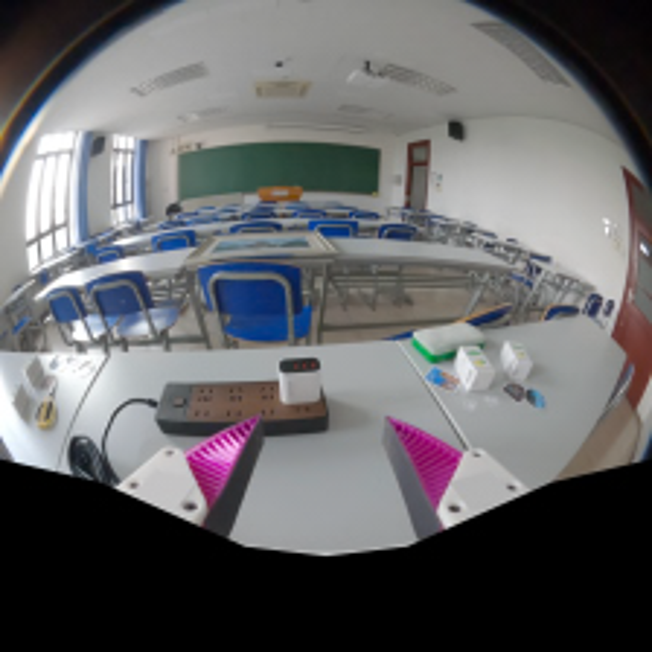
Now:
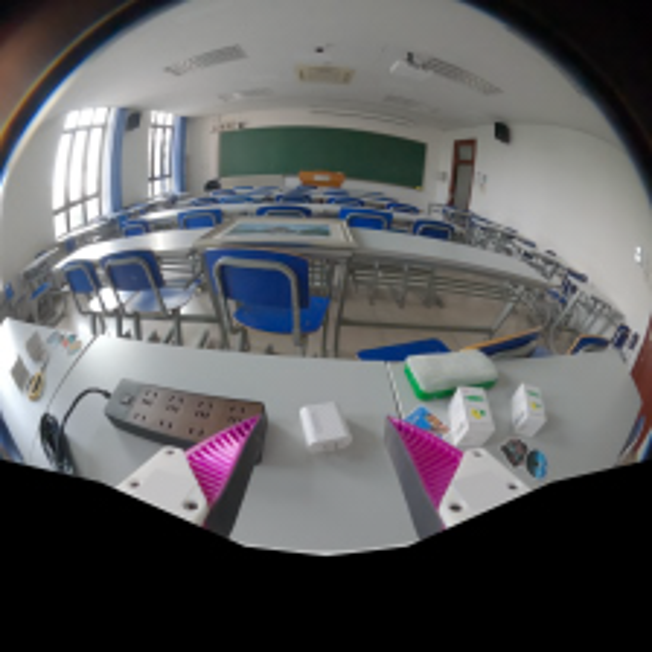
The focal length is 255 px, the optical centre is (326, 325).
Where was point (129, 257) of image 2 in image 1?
[117, 280]
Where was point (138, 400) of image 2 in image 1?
[193, 399]
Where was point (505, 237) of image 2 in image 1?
[464, 231]
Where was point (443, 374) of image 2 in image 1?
[445, 340]
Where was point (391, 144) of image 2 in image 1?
[345, 153]
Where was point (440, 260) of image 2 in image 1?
[413, 258]
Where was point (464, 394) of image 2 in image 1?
[465, 351]
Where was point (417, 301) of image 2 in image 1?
[387, 301]
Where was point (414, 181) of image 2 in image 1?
[370, 188]
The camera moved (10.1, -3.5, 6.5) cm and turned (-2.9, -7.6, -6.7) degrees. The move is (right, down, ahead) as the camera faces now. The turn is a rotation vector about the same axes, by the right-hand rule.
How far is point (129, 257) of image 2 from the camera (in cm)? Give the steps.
Match in image 1: (117, 280)
Lens distortion: too large to triangulate
Depth by eye ≈ 79.4 cm
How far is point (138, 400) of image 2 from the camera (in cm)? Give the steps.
Match in image 1: (193, 399)
Lens distortion: too large to triangulate
Depth by eye ≈ 24.9 cm
